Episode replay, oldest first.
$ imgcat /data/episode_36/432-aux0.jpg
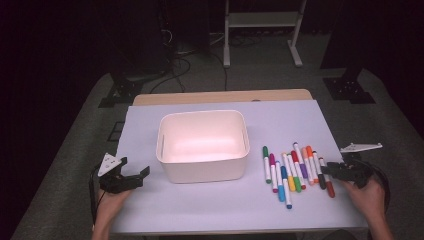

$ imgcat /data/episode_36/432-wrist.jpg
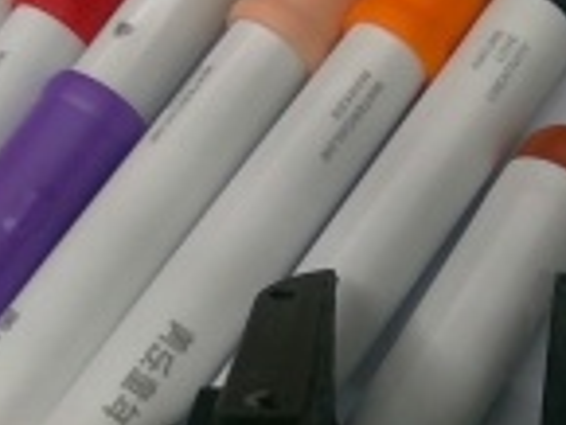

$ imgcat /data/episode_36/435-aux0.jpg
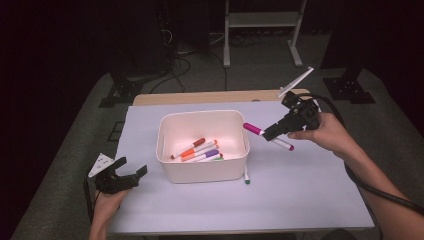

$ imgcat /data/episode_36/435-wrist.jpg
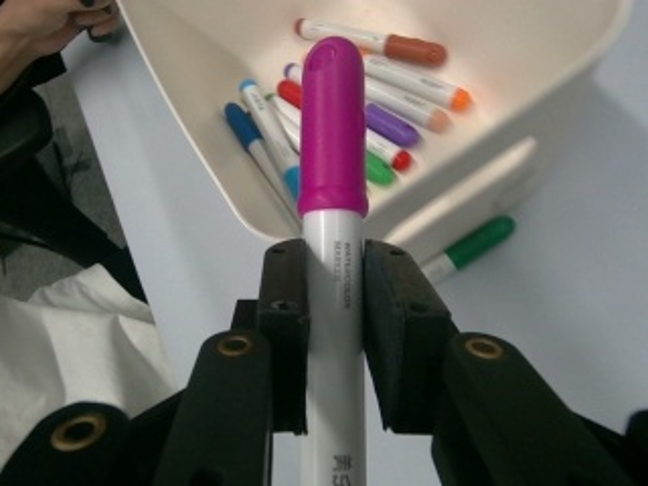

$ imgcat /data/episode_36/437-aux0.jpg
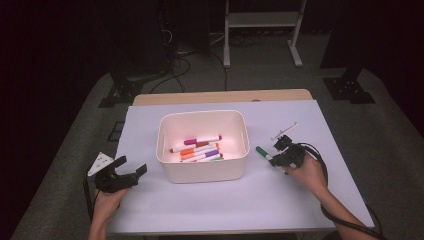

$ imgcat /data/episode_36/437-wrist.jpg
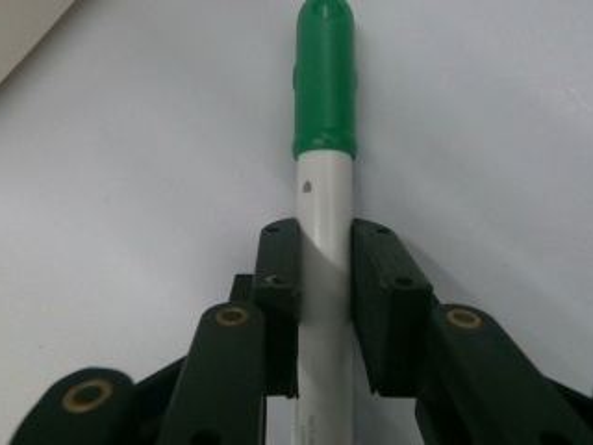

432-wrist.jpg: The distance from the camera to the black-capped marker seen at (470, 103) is 12.8 centimetres.
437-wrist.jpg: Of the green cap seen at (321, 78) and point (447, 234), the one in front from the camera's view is the green cap seen at (321, 78).
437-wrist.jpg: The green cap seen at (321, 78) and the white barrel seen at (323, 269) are 4.2 centimetres apart.
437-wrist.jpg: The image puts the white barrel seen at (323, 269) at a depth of 8.7 centimetres.
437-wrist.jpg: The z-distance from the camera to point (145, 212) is 11.6 centimetres.
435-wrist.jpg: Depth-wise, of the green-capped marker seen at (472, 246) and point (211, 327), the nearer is the green-capped marker seen at (472, 246).
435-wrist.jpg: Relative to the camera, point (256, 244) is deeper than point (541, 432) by 29.3 centimetres.
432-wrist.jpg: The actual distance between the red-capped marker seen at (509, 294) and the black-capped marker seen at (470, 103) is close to 3.1 centimetres.
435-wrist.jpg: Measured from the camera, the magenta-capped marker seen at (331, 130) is 11.3 centimetres away.
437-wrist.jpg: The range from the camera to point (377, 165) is 11.6 centimetres.
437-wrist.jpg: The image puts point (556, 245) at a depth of 11.1 centimetres.
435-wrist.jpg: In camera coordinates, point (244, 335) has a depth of 7.4 centimetres.
